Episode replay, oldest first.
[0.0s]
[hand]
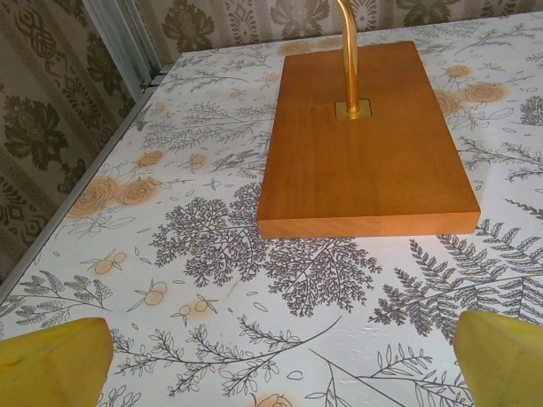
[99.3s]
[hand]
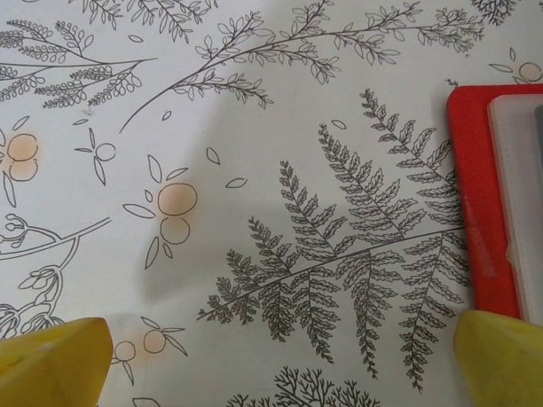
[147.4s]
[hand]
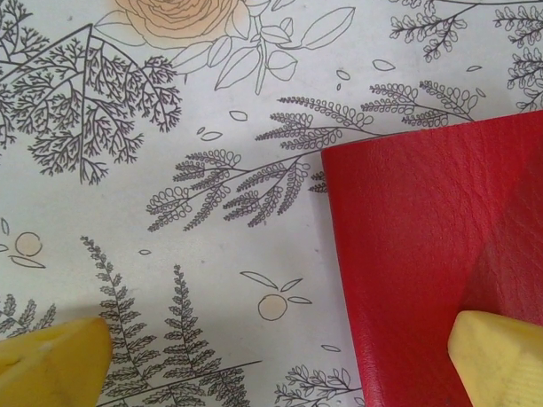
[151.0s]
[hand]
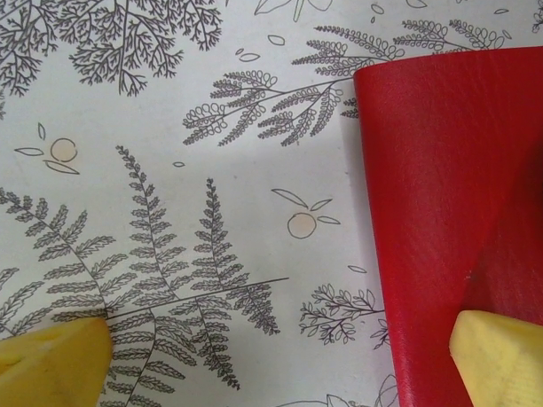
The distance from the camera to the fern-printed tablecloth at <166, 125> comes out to 10.4cm.
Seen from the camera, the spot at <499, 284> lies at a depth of 9.2cm.
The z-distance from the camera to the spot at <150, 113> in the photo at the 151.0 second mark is 10.4cm.
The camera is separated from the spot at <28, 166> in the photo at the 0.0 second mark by 32.3cm.
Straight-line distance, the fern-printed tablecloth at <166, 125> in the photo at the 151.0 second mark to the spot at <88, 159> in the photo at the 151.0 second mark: 2.5cm.
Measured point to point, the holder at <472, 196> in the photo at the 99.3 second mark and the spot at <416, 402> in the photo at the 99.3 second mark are 6.2cm apart.
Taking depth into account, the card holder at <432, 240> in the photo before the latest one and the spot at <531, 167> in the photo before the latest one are 3.4cm apart.
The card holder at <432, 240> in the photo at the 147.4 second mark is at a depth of 9.2cm.
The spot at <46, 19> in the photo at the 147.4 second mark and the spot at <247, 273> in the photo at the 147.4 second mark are 9.7cm apart.
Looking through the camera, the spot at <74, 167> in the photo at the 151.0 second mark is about 10.1cm away.
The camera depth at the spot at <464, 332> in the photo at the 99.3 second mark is 8.9cm.
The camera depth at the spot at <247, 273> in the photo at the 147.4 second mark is 10.3cm.
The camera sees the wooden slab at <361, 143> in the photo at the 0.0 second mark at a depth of 23.1cm.
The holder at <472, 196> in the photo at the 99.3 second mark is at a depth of 10.4cm.
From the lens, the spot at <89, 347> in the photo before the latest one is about 8.5cm away.
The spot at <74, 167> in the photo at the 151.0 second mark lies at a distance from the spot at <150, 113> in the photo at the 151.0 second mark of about 2.7cm.
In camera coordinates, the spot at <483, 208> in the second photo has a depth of 10.3cm.
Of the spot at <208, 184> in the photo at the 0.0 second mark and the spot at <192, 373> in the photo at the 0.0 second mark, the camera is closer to the spot at <192, 373> in the photo at the 0.0 second mark.
